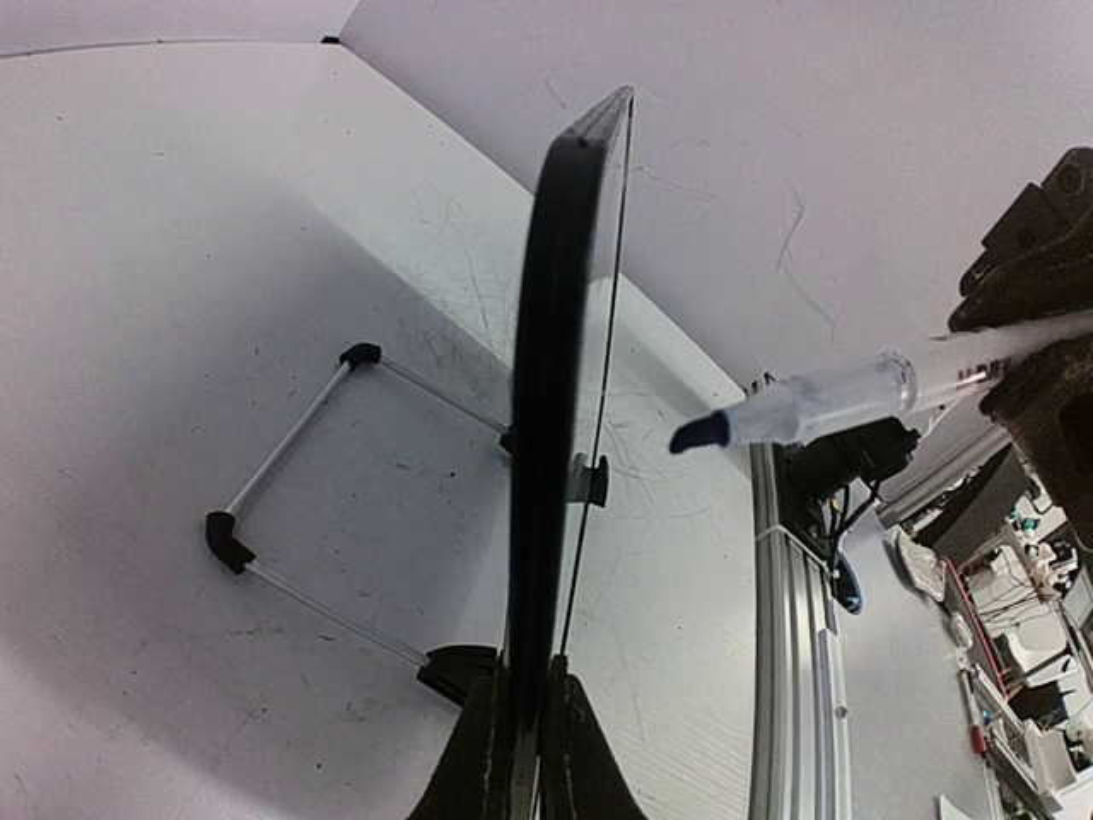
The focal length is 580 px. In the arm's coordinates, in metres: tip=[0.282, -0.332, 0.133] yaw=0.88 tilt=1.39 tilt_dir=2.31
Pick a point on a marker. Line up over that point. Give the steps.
Marker: pixel (950, 368)
Going straight down, the gripper lands at: (311, 790)
Offset right in the image ~ 0.010 m
Offset up in the image ~ 0.013 m
Image right, in the arm's axes = (cos(yaw), sin(yaw)) = (cos(0.88), sin(0.88)) = (0.637, 0.771)
Image up, in the arm's axes = (-sin(yaw), cos(yaw)) = (-0.771, 0.637)
Move = offset right * image right + offset up * image up = 0.010 * (0.637, 0.771) + 0.013 * (-0.771, 0.637) = (-0.004, 0.016) m
Goal = tip + move = (0.282, -0.332) + (-0.004, 0.016) = (0.278, -0.316) m
Length of the move = sqrt((-0.004)**2 + 0.016**2) = 0.016 m
Lined up already (within 0.02 m)? 0.016 < 0.02, so yes
